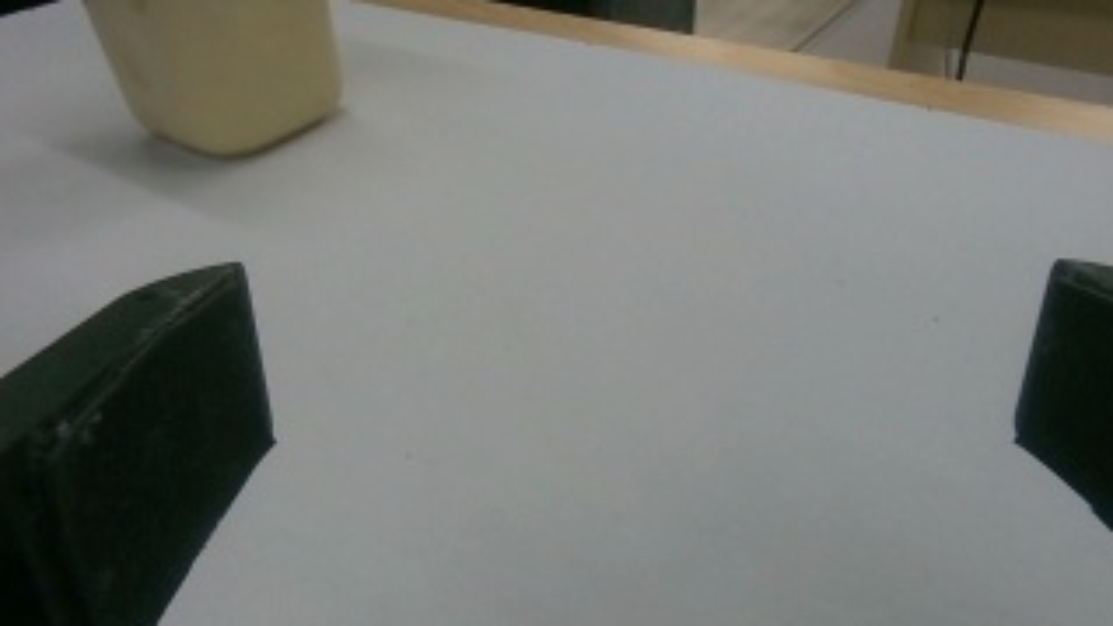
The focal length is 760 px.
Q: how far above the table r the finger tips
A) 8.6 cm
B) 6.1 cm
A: A) 8.6 cm
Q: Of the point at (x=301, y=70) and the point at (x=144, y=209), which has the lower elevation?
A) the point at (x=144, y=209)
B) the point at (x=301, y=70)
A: A) the point at (x=144, y=209)
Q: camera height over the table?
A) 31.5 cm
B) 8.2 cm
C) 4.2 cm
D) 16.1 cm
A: D) 16.1 cm
